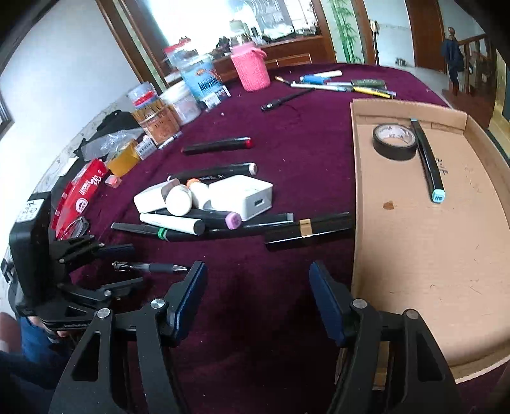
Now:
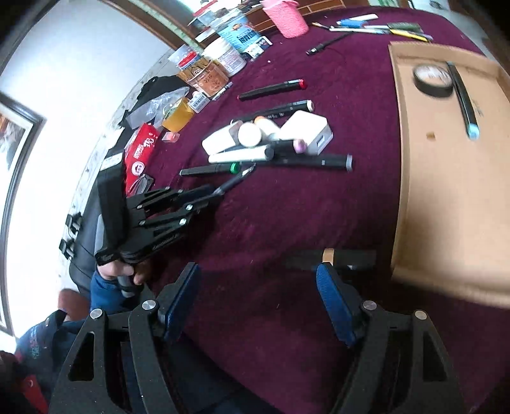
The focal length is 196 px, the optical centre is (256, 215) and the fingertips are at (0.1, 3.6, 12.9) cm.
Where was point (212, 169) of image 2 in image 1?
[141, 230]
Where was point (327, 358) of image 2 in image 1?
out of view
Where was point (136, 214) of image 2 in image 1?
[58, 268]
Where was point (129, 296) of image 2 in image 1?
[55, 342]
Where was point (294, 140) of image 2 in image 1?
[227, 215]
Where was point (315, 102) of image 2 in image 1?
[259, 165]
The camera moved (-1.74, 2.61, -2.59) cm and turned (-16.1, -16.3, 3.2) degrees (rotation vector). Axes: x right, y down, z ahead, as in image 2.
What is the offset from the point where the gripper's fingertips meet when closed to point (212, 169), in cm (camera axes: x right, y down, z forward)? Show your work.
Match in image 1: (141, 230)
Lens distortion: too large to triangulate
Estimated depth ≈ 28.4 cm
Right of the camera ≈ -6.5 cm
Down from the camera ≈ -6.8 cm
From the fingertips = (right, down, depth) - fingertips = (-6.5, -6.8, 28.4) - (0.1, 3.6, 12.9) = (-6.6, -10.4, 15.5) cm
Between the fingers? no
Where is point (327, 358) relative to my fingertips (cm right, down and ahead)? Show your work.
Match in image 1: out of view, so can't triangulate
Estimated depth ≈ 12.2 cm
Right of the camera ≈ 5.9 cm
Down from the camera ≈ 11.9 cm
From the fingertips = (right, down, depth) - fingertips = (5.9, 11.9, 12.2) - (0.1, 3.6, 12.9) = (5.8, 8.3, -0.7) cm
Between the fingers? no
